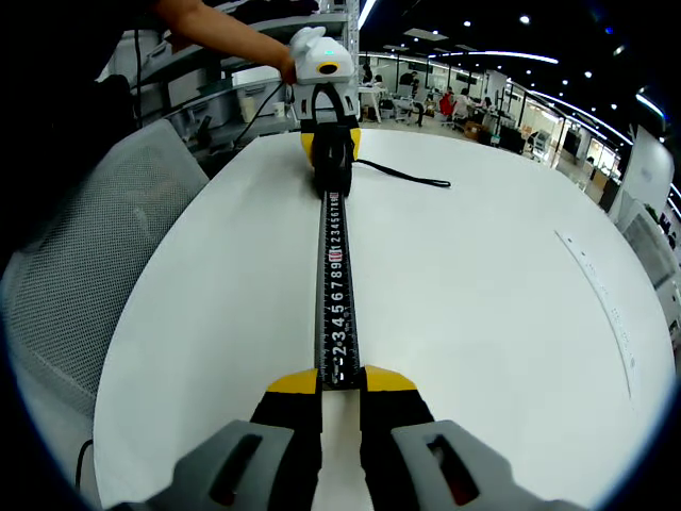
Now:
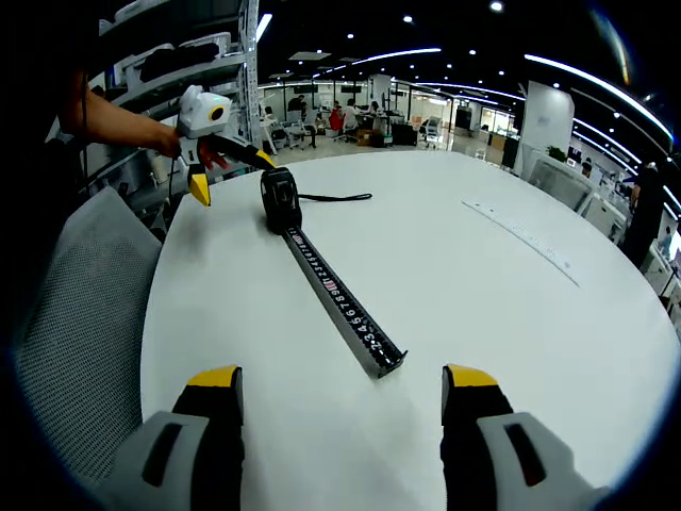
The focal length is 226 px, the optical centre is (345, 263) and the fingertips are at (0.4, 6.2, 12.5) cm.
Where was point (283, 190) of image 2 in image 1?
[331, 144]
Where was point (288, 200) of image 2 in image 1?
[336, 158]
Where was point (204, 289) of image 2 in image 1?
[215, 238]
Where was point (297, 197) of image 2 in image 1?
[354, 159]
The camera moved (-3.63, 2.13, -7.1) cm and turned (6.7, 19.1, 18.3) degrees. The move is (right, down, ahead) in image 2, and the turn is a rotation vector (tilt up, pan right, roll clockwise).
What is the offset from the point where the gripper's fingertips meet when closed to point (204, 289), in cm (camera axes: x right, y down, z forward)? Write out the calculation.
Same point in image 1: (215, 238)
Lens distortion: noticeable, but triangulation still works here
Without the rotation = (215, 238) rotated by (-6.7, -19.1, -18.3) degrees = (88, 331)
Shift in x = 88 - 204 = -116 px
Pixels from centre = 88 - 345 = -257 px
Depth = (focal length * move right - pixels from centre * move ahead) / shift = (226 * (-3.63) - (-257) * (-7.1)) / (-116) = (-820.38 - 1824.7) / (-116) = -2645.08 / (-116) = 22.8 cm
Right of the camera ≈ -16.5 cm
Down from the camera ≈ 3.0 cm
From the fingertips = (right, down, depth) - fingertips = (-16.5, 3.0, 22.8) - (0.4, 6.2, 12.5) = (-16.9, -3.2, 10.3) cm
Would the fingertips close on that exact spot? no
